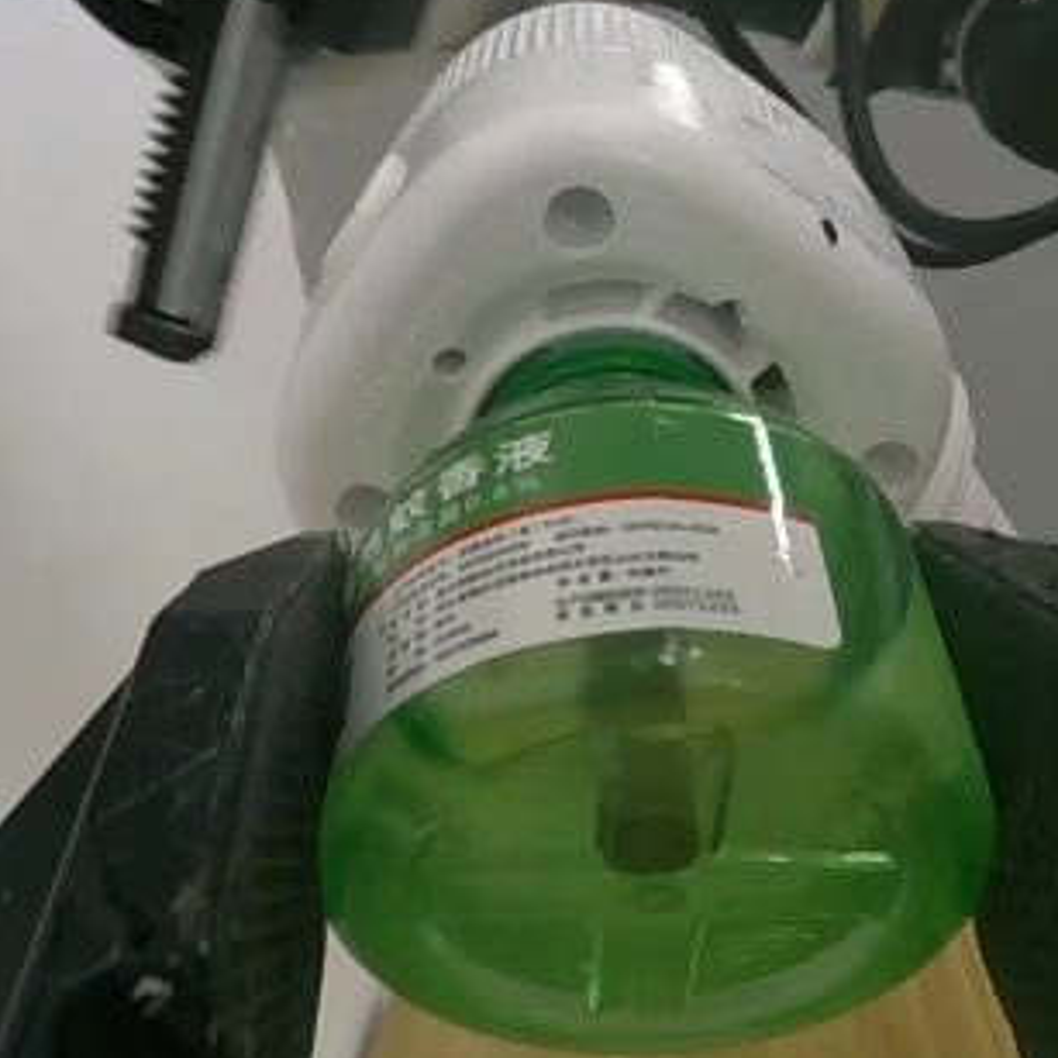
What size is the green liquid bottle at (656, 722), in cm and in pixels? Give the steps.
Real size ~ 5.0 cm
Endpoints: (656, 342), (656, 1049)
Size in pixels = 1049 - 342 = 707 px
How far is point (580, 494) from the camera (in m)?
0.079
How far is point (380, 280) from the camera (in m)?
0.108
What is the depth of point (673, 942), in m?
0.082
